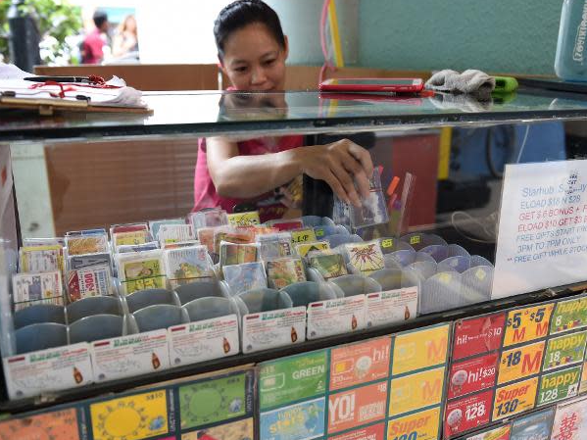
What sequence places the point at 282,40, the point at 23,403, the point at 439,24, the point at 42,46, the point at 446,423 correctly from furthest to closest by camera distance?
the point at 42,46
the point at 439,24
the point at 282,40
the point at 446,423
the point at 23,403

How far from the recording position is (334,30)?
2665mm

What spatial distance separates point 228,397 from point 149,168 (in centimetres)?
159

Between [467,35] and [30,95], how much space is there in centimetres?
173

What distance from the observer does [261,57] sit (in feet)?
5.29

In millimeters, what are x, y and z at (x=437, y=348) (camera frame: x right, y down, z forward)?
(249, 222, 920)

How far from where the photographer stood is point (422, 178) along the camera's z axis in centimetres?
226

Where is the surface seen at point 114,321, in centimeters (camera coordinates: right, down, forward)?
(-25, 14, 75)

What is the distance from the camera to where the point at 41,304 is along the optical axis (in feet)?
2.56

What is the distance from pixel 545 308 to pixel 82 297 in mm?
816

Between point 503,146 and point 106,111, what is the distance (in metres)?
2.69

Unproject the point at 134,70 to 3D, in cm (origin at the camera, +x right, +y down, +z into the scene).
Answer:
(-62, -59, 213)

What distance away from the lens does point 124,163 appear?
218cm

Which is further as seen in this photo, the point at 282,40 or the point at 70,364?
the point at 282,40

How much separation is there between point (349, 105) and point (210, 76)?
1513mm

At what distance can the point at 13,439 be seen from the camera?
0.67 meters

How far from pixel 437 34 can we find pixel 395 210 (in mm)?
1292

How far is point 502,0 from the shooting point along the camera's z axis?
71.8 inches

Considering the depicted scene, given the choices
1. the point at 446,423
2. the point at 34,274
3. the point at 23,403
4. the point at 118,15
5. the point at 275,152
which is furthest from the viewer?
the point at 118,15

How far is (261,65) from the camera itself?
162 centimetres

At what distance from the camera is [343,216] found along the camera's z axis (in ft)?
3.80

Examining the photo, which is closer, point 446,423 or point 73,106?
point 73,106

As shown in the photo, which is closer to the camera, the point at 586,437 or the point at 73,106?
the point at 73,106
